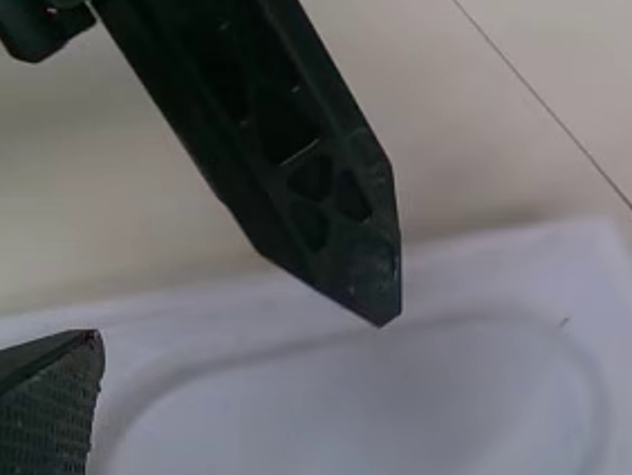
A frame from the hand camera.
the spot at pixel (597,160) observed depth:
30.7 cm
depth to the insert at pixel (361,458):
20.3 cm
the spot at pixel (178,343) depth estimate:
21.0 cm
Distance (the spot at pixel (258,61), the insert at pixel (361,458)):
9.9 cm
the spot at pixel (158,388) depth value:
20.2 cm
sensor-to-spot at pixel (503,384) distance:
22.4 cm
